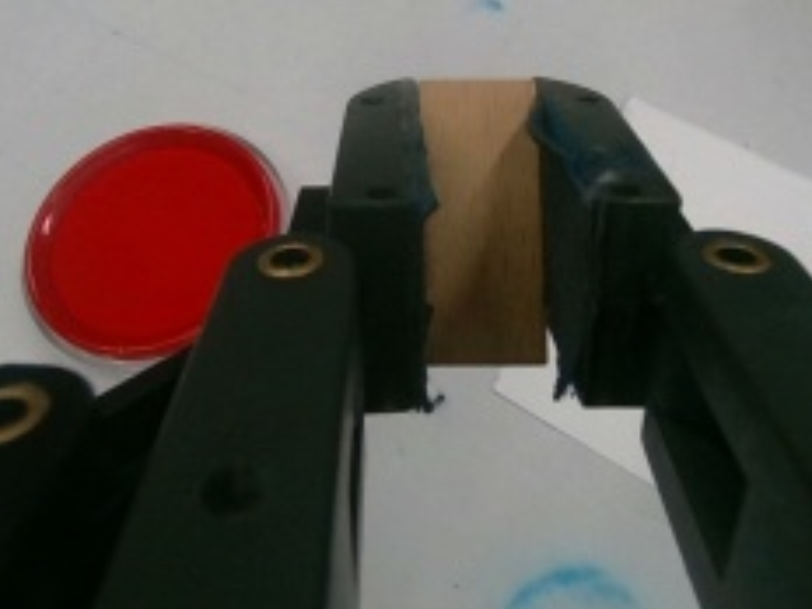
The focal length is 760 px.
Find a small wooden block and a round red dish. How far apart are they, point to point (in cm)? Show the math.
Small wooden block: at (481, 232), depth: about 9.7 cm
Round red dish: at (162, 204), depth: about 23.0 cm
Offset across the image: about 8.8 cm
Depth offset = 23.0 - 9.7 = 13.3 cm
Total distance = sqrt(offset across the image^2 + depth offset^2) = sqrt(8.8^2 + 13.3^2) = 15.9 cm
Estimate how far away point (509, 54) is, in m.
0.26
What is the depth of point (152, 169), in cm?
23.6
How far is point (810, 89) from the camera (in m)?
0.25
